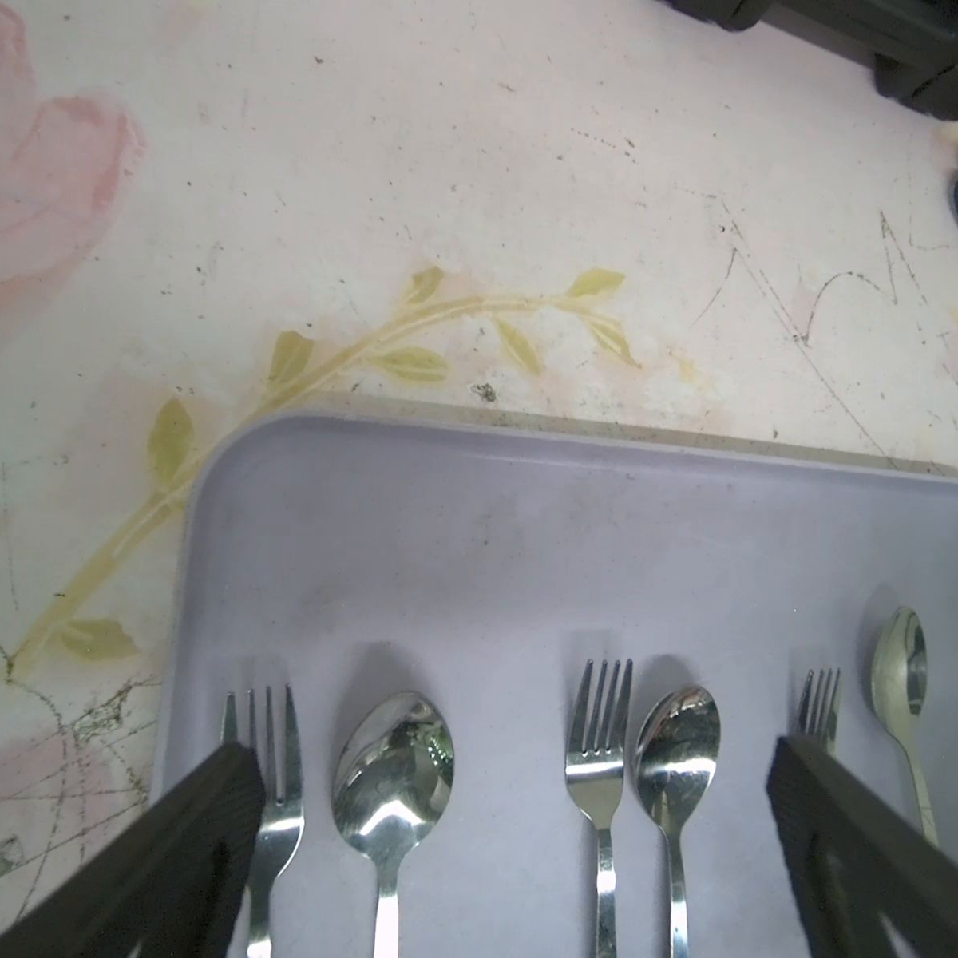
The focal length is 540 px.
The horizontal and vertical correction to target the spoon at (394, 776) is 4 centimeters to the left and 6 centimeters down.
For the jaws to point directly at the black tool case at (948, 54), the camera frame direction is up.
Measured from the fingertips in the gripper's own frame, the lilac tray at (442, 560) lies 3 centimeters to the left, 3 centimeters down and 10 centimeters forward.
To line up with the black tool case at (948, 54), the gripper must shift right.
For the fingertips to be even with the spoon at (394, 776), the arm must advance 4 centimeters.
